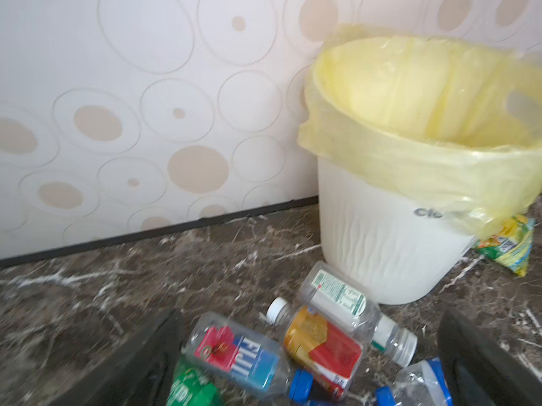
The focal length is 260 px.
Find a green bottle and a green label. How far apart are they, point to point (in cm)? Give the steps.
Green bottle: at (194, 390), depth: about 28.2 cm
Green label: at (347, 297), depth: about 35.2 cm
Gap in the image plane: about 19.1 cm
Depth gap = 35.2 - 28.2 = 7.0 cm
Total distance = sqrt(gap in the image plane^2 + depth gap^2) = sqrt(19.1^2 + 7.0^2) = 20.3 cm
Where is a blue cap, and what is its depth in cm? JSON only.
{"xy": [301, 386], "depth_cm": 29.8}
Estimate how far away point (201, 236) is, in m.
0.488
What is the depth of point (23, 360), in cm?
34.9
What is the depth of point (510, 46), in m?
0.476
